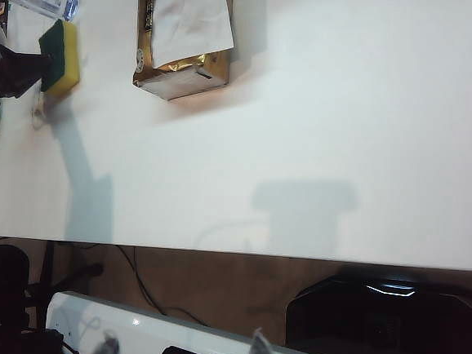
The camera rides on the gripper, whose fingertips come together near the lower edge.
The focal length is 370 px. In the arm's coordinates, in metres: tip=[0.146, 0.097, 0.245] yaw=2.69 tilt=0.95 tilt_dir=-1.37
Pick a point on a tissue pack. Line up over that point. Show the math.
Tissue pack: at (202, 73)
Spot straight below the gripper: (418, 286)
Error right in the picture ≈ -0.172 m
Error up in the picture ≈ 0.197 m
Picture right, in the arm's axes = (cos(yaw), sin(yaw)) = (cos(2.69), sin(2.69)) = (-0.900, 0.436)
Picture up, in the arm's axes = (-sin(yaw), cos(yaw)) = (-0.436, -0.900)
Move = error right × picture right + error up × picture up = -0.172 × (-0.900, 0.436) + 0.197 × (-0.436, -0.900) = (0.069, -0.252) m
Goal = tip + move = (0.146, 0.097) + (0.069, -0.252) = (0.215, -0.155) m
Distance to move = √(0.069² + (-0.252)²) = 0.261 m
Lined up before moving (within 0.02 m)? 0.261 ≥ 0.02, so no
